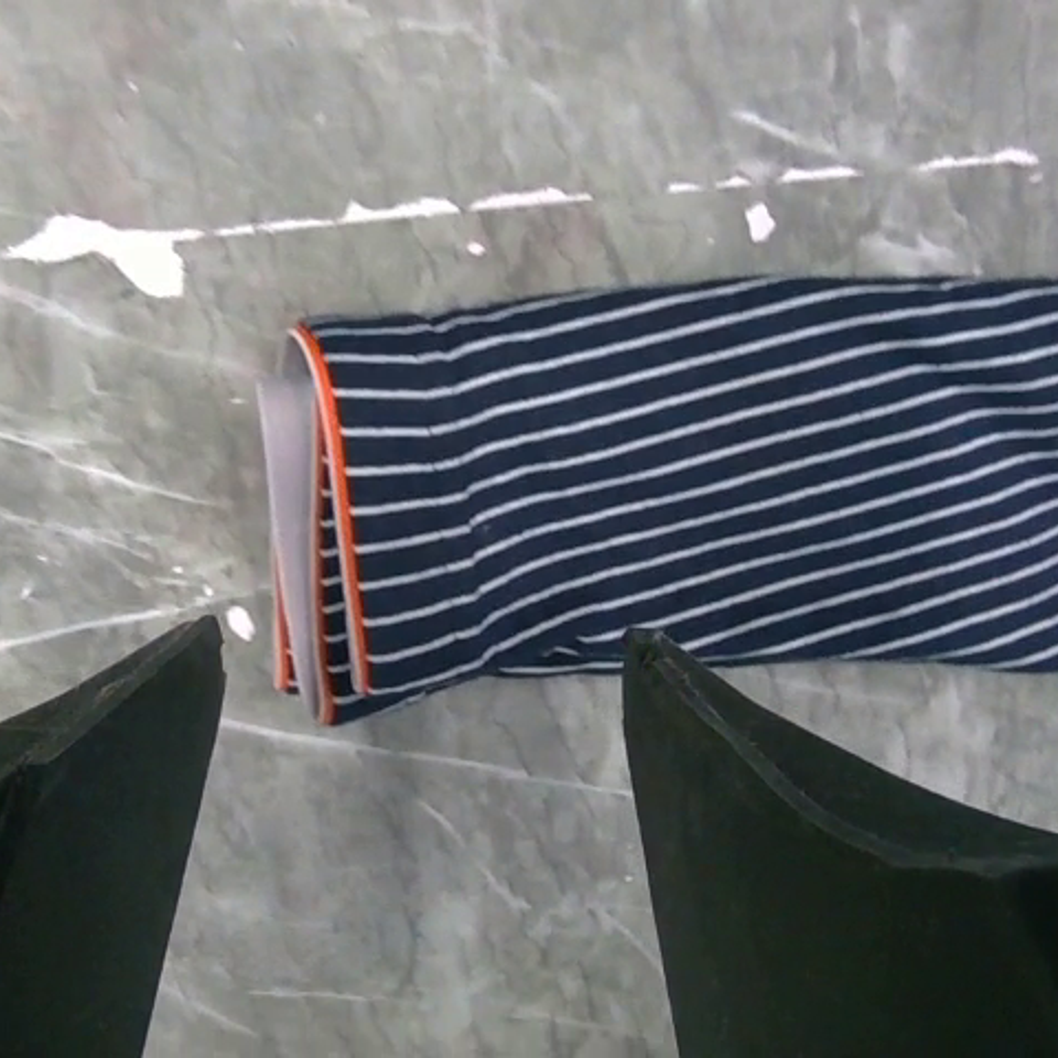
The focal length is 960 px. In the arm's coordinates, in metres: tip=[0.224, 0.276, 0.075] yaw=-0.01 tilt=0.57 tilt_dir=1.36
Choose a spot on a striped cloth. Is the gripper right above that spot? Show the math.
Striped cloth: pixel (1021, 474)
Where the gripper would land: (396, 554)
Error right in the picture: about 0.141 m
Error up in the picture: about 0.008 m
Picture right, in the arm's axes = (cos(yaw), sin(yaw)) = (cos(-0.01), sin(-0.01)) = (1.000, -0.010)
Picture up, in the arm's axes = (-sin(yaw), cos(yaw)) = (0.010, 1.000)
Move = error right * picture right + error up * picture up = 0.141 * (1.000, -0.010) + 0.008 * (0.010, 1.000) = (0.141, 0.007) m
New position = tip + move = (0.224, 0.276) + (0.141, 0.007) = (0.365, 0.283) m
Length of the move = sqrt(0.141^2 + 0.007^2) = 0.141 m
Lined up (within 0.02 m)? 0.141 >= 0.02, so no
